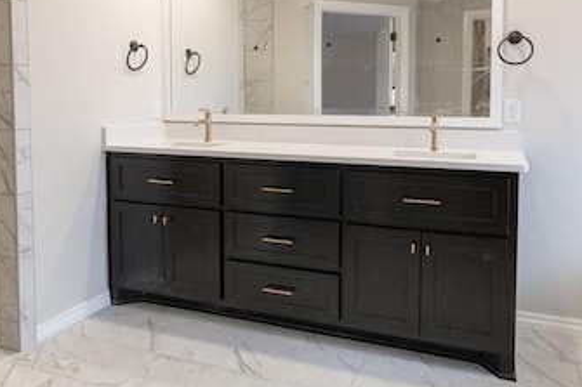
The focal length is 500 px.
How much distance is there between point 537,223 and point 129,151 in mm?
2165

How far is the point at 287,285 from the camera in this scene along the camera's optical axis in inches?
97.8

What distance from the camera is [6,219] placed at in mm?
2344

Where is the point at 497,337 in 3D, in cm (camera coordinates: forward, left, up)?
(212, -86, -58)

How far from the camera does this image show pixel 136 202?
2.77m

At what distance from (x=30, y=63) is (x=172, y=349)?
1.48 meters

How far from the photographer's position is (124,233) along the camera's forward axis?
2838 millimetres

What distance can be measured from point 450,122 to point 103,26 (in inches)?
76.2

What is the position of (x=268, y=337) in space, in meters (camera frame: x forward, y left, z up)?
(2.56, 0.10, -0.69)

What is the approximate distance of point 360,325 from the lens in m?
2.37

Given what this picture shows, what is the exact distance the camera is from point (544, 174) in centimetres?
244

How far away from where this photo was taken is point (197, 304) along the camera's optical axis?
2.84 meters

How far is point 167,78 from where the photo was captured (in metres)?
3.14

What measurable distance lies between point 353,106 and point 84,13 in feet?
4.97

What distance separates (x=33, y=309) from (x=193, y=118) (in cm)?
133

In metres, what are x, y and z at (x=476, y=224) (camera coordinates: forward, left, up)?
(2.08, -0.78, -0.12)

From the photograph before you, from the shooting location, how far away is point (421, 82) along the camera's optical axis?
8.52 feet

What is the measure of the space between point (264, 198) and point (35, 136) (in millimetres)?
1108
